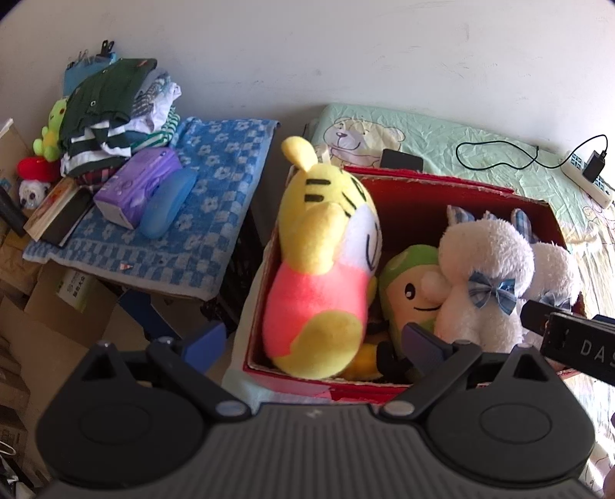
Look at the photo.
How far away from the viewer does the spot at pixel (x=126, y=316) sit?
Roughly 111.0 centimeters.
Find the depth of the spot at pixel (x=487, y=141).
Its depth is about 51.7 centimeters.
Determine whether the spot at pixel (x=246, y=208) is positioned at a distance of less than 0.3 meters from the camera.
No
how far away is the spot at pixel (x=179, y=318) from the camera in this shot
Close to 73.0 centimeters.
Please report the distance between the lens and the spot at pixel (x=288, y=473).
About 4.0 centimeters from the camera.
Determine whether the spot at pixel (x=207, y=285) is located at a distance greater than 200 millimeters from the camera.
Yes
